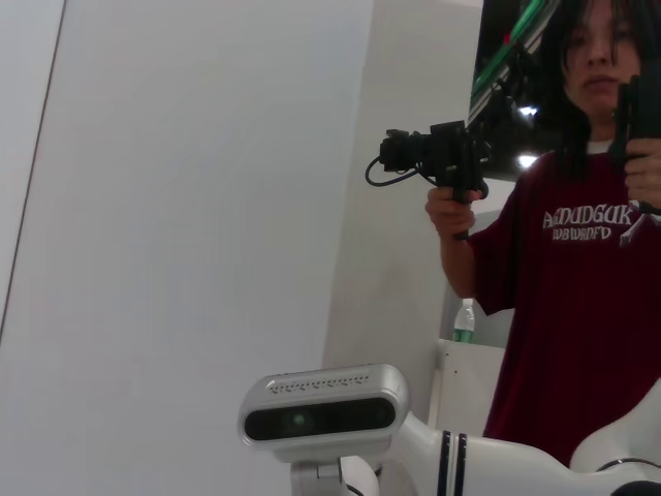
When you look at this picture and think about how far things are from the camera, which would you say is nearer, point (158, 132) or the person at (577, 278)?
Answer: Going with point (158, 132).
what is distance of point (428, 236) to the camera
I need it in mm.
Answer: Close to 1981 mm.
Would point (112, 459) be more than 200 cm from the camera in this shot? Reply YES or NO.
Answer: NO
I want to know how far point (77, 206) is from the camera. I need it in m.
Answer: 0.792 m, roughly.
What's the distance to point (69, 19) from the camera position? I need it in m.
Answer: I'd say 0.806 m.
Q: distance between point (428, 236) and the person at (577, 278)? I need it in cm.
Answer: ~95.1 cm
